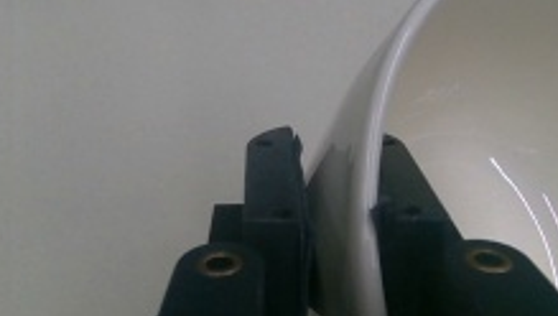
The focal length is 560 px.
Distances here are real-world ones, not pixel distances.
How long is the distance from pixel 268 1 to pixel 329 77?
5.6 centimetres

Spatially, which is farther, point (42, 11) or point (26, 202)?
point (42, 11)

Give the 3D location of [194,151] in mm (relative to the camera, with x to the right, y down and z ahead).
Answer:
(-39, -3, 259)

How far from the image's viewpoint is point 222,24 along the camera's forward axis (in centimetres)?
29.0

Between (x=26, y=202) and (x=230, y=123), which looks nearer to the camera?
(x=26, y=202)

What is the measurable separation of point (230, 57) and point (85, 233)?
0.370ft

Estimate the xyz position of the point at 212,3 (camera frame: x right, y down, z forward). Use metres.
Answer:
(-0.035, -0.083, 0.293)

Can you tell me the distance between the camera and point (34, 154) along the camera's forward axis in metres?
0.240

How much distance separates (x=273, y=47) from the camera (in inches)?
11.53

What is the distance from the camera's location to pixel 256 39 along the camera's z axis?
0.292 m

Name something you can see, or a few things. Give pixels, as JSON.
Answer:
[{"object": "cream bowl", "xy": [551, 164]}]

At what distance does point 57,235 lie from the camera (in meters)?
0.230

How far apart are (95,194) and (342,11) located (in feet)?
0.557

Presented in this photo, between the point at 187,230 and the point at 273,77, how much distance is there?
0.092m

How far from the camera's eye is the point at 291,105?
0.282 meters

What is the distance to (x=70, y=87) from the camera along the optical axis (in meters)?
0.255

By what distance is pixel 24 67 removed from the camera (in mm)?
252
